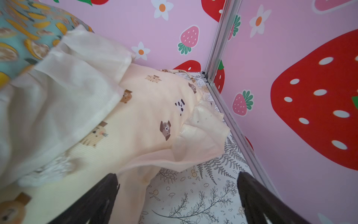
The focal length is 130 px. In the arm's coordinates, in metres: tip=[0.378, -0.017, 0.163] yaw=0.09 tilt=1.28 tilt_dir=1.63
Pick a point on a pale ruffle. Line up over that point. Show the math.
Pale ruffle: pixel (67, 92)
Where the gripper would land: (167, 219)
Offset right in the image ~ -0.116 m
Offset up in the image ~ 0.071 m
Image right, in the arm's axes = (cos(yaw), sin(yaw)) = (cos(0.09), sin(0.09)) = (0.996, 0.090)
Image up, in the arm's axes = (-sin(yaw), cos(yaw)) = (-0.090, 0.996)
Move = offset right * image right + offset up * image up = -0.116 * (0.996, 0.090) + 0.071 * (-0.090, 0.996) = (-0.122, 0.060) m
Target = tip + move = (0.378, -0.017) + (-0.122, 0.060) = (0.256, 0.043) m
Distance to move = sqrt((-0.122)**2 + 0.060**2) = 0.136 m
Lined up already (within 0.02 m)? 0.136 >= 0.02, so no
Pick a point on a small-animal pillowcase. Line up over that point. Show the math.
Small-animal pillowcase: pixel (155, 108)
Where the gripper would land: (167, 219)
Offset right in the image ~ -0.031 m
Offset up in the image ~ 0.109 m
Image right, in the arm's axes = (cos(yaw), sin(yaw)) = (cos(0.09), sin(0.09)) = (0.996, 0.090)
Image up, in the arm's axes = (-sin(yaw), cos(yaw)) = (-0.090, 0.996)
Move = offset right * image right + offset up * image up = -0.031 * (0.996, 0.090) + 0.109 * (-0.090, 0.996) = (-0.041, 0.106) m
Target = tip + move = (0.378, -0.017) + (-0.041, 0.106) = (0.337, 0.089) m
Distance to move = sqrt((-0.041)**2 + 0.106**2) = 0.114 m
Lined up already (within 0.02 m)? 0.114 >= 0.02, so no
